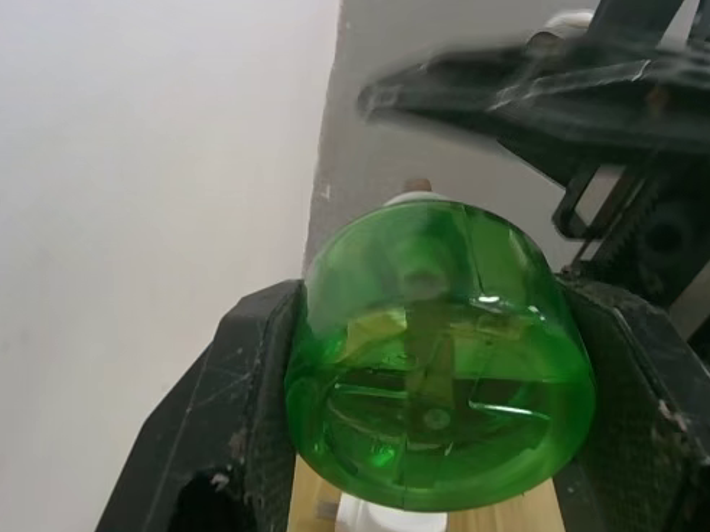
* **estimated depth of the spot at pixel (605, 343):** 7.5 cm
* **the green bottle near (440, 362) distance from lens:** 7.6 cm
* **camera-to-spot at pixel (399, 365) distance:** 7.6 cm
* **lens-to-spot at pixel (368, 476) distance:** 8.3 cm
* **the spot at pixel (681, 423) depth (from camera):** 6.0 cm
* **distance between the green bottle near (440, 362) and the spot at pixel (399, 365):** 0.6 cm
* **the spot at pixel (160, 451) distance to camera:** 6.3 cm
